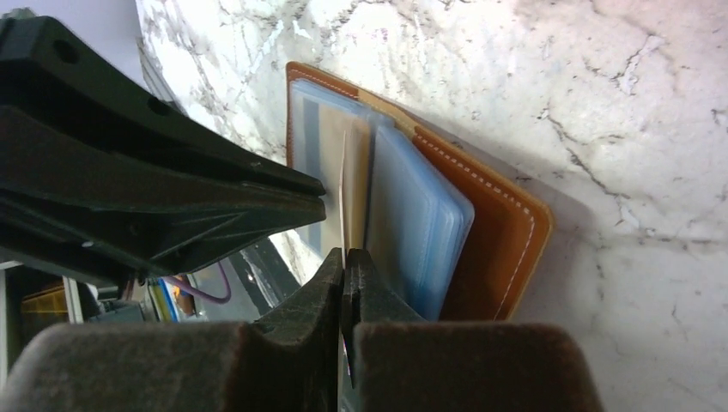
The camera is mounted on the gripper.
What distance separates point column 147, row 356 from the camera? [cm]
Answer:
3 cm
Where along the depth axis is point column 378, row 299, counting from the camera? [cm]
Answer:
9 cm
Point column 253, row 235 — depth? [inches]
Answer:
7 in
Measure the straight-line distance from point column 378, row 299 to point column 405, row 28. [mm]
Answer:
94 mm
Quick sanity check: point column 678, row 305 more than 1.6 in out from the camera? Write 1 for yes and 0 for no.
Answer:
1
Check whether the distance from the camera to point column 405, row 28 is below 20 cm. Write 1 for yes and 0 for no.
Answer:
1
